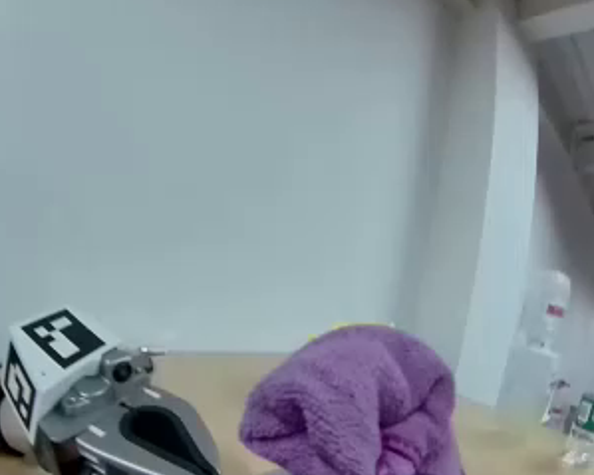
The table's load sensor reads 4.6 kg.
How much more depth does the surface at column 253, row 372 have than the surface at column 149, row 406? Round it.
The surface at column 253, row 372 is farther by 46cm.
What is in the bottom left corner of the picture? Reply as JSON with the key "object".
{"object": "gripper with black and white square markers"}
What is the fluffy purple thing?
It is a bunched-up cloth, like a towel.
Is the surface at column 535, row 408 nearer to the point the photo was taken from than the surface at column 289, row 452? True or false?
False
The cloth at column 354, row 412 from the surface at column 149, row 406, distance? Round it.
Estimated: 22cm.
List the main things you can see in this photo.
purple cloth, gripper with marker cube, table, wall, bottles
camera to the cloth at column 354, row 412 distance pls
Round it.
Looks like 7cm.
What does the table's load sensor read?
The table's load sensor reads 4.6 kg.
